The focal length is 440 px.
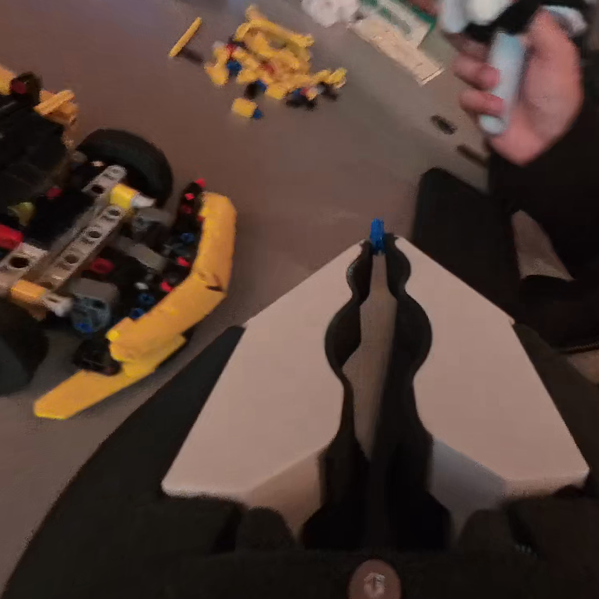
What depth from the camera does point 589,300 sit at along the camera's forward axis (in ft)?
1.02

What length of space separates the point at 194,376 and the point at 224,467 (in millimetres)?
22

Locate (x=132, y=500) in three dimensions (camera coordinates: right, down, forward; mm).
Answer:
(-22, 28, 70)

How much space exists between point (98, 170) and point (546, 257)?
392 mm

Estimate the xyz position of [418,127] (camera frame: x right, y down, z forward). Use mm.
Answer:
(140, -200, 479)

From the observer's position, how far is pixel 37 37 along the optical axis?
1.023 feet

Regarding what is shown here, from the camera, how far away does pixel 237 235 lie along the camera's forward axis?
0.27m

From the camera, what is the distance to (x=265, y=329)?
0.10m

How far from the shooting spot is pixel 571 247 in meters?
0.39

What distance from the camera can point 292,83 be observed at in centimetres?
40.4

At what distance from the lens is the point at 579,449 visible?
0.207ft

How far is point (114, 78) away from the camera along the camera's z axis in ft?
1.03

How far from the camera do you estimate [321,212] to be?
0.31 m

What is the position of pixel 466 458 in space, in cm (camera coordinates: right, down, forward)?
(2.6, 2.4, 6.5)

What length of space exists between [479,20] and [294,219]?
0.21 metres
